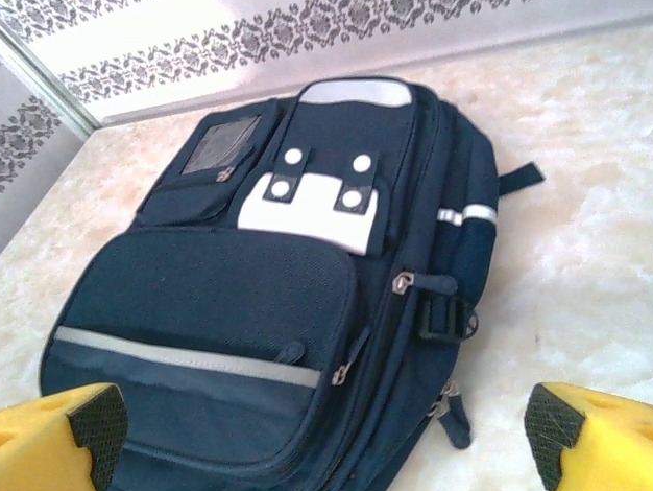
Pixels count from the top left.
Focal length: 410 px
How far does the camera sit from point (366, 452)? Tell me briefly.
Along the camera's viewing axis, point (366, 452) is 23.9 centimetres out.

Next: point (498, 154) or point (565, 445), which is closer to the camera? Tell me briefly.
Point (498, 154) and point (565, 445) differ in depth, and the closer of them is point (565, 445).

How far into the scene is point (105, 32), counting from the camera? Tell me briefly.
The distance from the camera to point (105, 32) is 68.2 centimetres.

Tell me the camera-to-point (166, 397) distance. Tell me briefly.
Relative to the camera, point (166, 397) sits at a depth of 25.4 centimetres.

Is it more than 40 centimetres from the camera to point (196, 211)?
no

